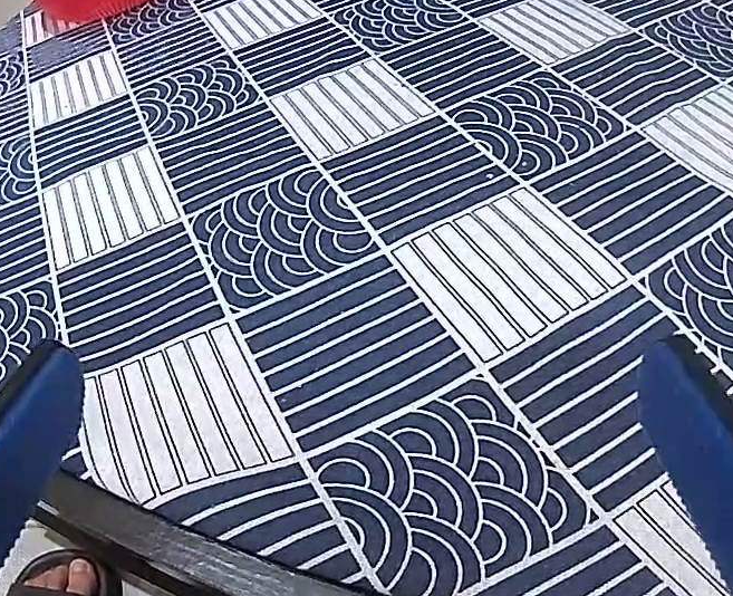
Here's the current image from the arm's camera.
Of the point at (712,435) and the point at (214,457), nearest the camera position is the point at (712,435).
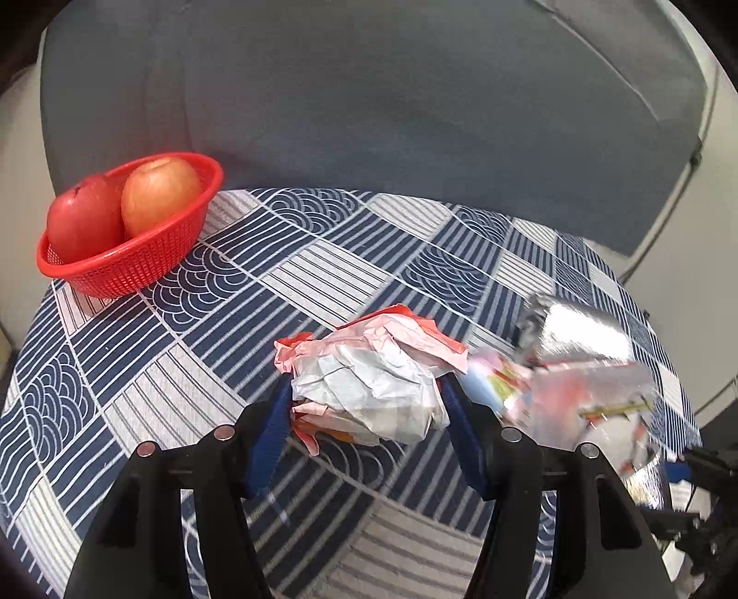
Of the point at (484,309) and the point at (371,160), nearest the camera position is the point at (484,309).
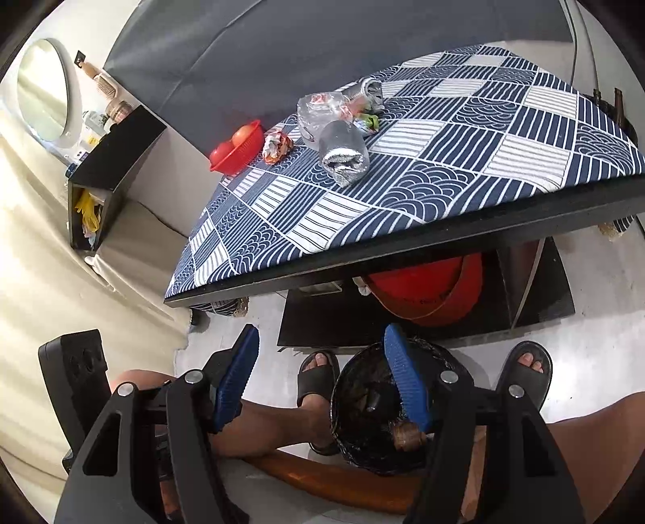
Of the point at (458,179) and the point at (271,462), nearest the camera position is the point at (458,179).
